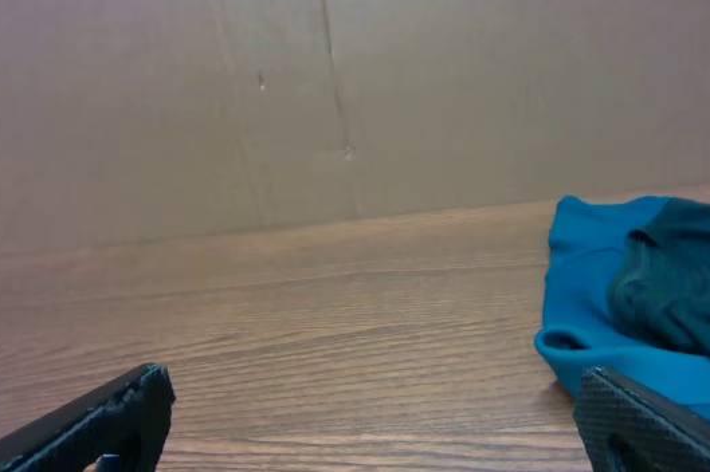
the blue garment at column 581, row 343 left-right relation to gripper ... right
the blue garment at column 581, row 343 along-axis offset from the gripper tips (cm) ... 17.0
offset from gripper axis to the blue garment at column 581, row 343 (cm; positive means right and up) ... (14.4, -12.6)
